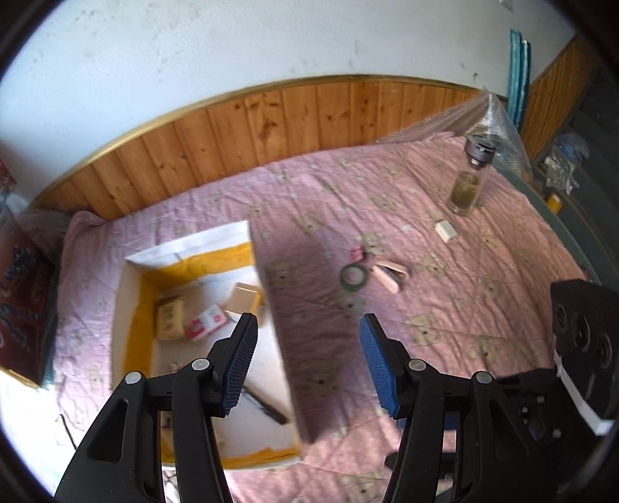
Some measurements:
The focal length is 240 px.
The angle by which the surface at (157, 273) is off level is 89°.
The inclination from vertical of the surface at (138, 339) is 0°.
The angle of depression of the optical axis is 52°.
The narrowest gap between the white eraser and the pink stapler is 124 millimetres.
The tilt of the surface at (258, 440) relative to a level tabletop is 1°.
